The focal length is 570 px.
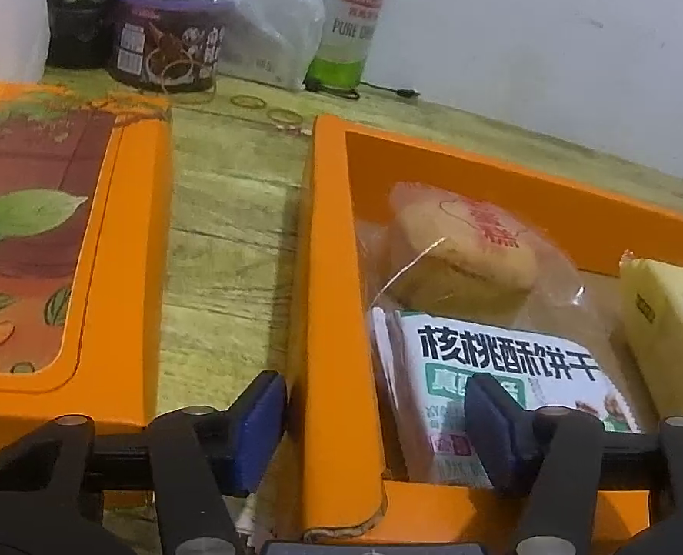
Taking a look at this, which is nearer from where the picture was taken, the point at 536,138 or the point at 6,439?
the point at 6,439

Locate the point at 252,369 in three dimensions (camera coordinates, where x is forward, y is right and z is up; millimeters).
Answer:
(211, -33, -34)

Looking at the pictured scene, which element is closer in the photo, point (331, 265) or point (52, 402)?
point (52, 402)

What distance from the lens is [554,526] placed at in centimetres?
6.6

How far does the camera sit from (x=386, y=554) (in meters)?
0.06

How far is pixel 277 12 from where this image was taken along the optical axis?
46.0 cm

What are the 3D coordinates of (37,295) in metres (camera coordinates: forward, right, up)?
(0.154, -0.090, -0.006)

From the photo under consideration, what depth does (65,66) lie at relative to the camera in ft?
1.44

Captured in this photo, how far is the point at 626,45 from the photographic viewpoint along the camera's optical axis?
0.56 m

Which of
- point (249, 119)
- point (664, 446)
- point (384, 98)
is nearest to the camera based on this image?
point (664, 446)

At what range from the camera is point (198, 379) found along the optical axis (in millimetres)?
199

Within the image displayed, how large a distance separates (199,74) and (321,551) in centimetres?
44.5

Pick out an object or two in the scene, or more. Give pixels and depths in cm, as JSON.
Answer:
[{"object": "orange gift box", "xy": [329, 283], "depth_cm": 16.9}]

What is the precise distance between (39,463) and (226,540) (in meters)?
0.04

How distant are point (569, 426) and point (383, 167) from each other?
21.6 centimetres

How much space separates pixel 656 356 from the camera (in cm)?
22.6

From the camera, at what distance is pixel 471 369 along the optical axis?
0.17 m

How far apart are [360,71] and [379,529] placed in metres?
0.51
